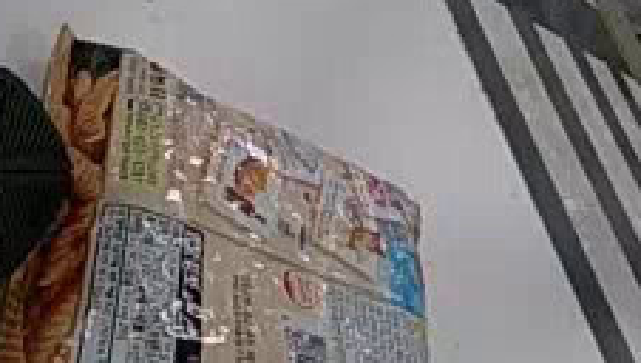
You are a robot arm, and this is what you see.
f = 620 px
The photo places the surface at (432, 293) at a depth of 1.3 ft.
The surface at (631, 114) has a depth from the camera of 16.5 ft.
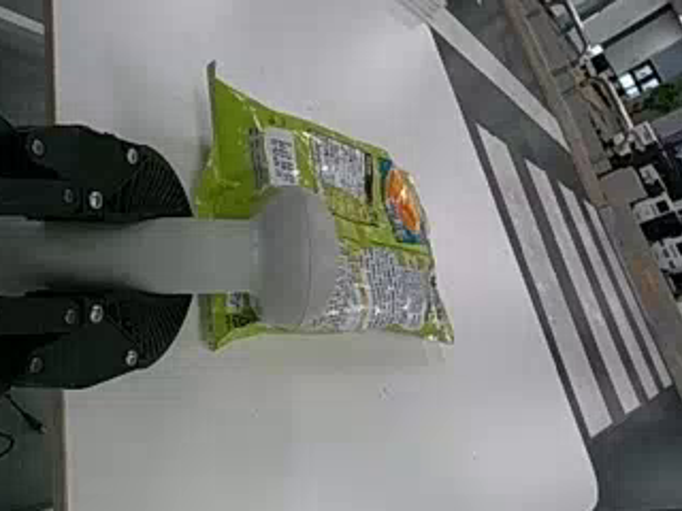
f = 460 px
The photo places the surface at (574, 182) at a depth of 18.2 ft.
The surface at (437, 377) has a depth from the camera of 1.3 ft.
